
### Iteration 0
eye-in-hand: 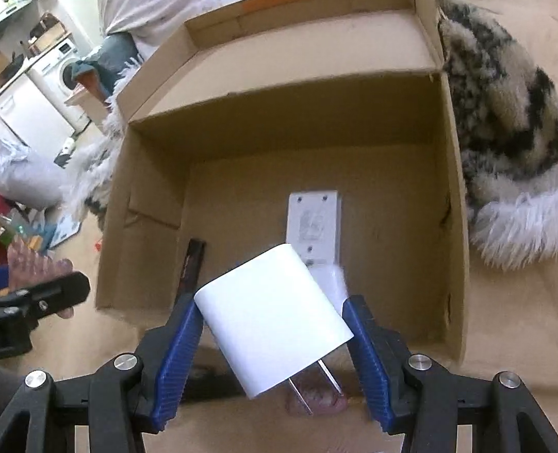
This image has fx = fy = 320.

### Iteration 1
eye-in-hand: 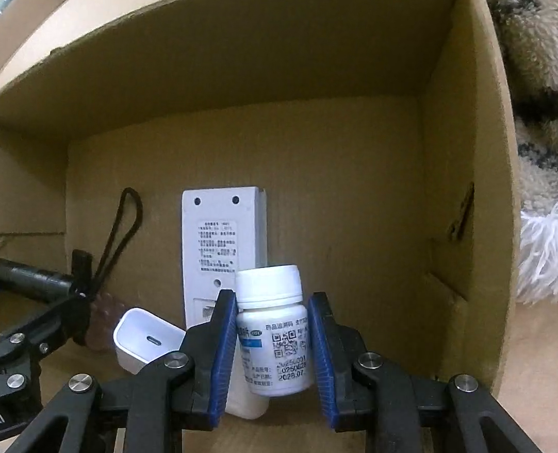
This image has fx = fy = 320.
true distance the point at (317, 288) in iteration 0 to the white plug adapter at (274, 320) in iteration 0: 0.02 metres
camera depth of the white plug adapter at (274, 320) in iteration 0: 0.10 metres
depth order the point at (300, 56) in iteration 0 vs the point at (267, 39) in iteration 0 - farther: the point at (267, 39) in iteration 0
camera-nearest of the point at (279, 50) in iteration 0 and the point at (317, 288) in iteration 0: the point at (317, 288) in iteration 0
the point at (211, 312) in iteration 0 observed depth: 0.10 metres
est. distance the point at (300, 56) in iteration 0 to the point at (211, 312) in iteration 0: 0.22 metres
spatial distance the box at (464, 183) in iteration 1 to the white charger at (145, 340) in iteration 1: 0.16 metres
